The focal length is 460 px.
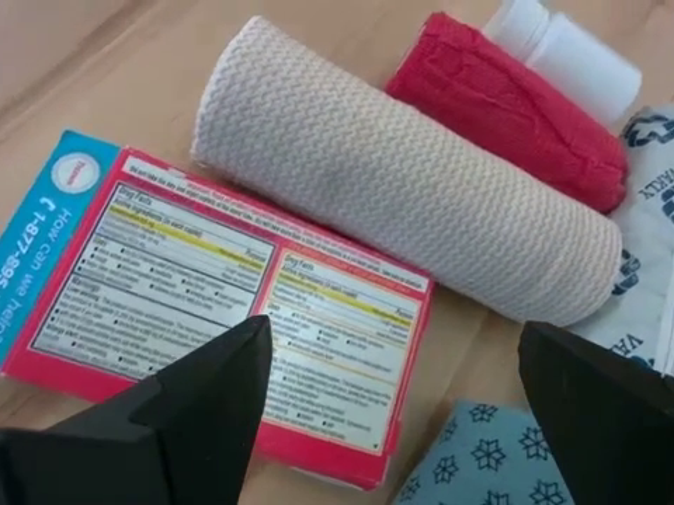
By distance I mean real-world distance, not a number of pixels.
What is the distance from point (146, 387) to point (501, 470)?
0.374 ft

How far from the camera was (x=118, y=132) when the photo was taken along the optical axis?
6.77 inches

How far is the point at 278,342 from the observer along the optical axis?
5.86 inches

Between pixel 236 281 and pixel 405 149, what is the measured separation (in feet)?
0.229

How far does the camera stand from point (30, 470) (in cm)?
3.9

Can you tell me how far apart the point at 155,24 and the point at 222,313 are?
0.125 m

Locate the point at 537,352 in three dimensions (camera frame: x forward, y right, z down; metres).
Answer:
(0.095, 0.043, 0.022)

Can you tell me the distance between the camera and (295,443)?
0.143 meters

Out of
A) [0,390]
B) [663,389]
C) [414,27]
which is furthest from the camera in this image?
[414,27]

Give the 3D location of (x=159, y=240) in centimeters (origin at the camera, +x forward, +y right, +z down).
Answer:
(14.5, -5.6, -0.4)

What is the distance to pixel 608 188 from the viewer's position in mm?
196

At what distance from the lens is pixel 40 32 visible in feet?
0.565

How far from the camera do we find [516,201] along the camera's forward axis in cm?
15.8

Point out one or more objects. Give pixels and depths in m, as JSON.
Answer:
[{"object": "small pink box", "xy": [205, 303], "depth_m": 0.145}, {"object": "red roll", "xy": [511, 104], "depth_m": 0.190}, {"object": "white bottle", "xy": [569, 51], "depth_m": 0.204}, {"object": "beige roll", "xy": [409, 211], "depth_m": 0.153}]

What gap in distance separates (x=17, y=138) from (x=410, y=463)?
18.4 cm

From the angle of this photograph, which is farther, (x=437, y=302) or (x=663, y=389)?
(x=437, y=302)

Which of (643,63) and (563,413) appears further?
(643,63)

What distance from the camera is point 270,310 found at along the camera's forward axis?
5.92 inches
